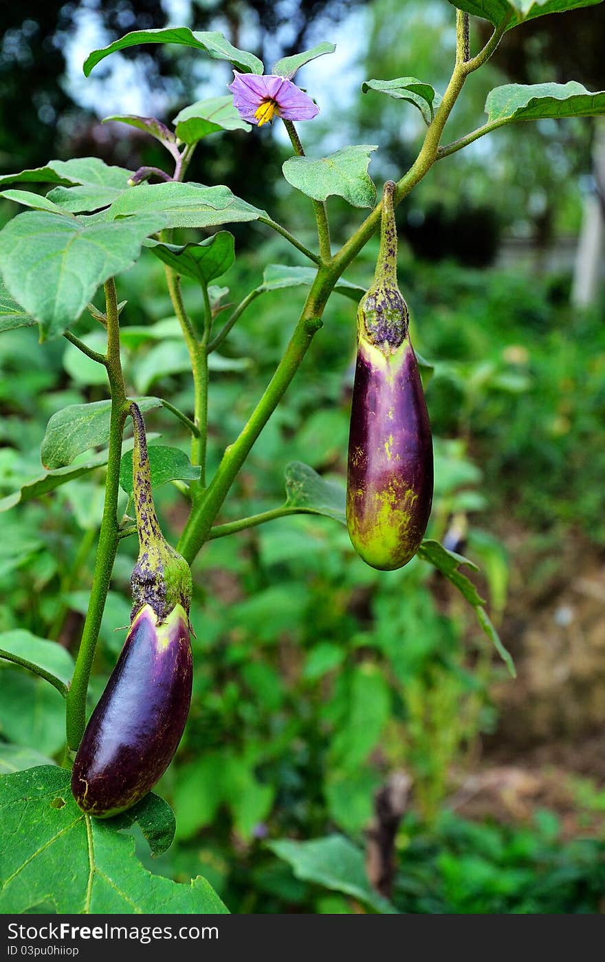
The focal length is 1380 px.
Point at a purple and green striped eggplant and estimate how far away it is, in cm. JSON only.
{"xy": [140, 671], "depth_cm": 58.3}
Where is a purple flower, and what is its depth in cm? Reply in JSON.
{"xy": [269, 99], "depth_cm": 63.8}
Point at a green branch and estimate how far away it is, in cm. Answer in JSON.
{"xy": [104, 532], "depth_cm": 60.8}
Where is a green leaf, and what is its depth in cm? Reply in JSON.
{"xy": [185, 40], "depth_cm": 65.7}
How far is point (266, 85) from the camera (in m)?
0.631
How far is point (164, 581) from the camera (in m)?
0.592
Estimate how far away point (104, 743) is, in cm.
57.9
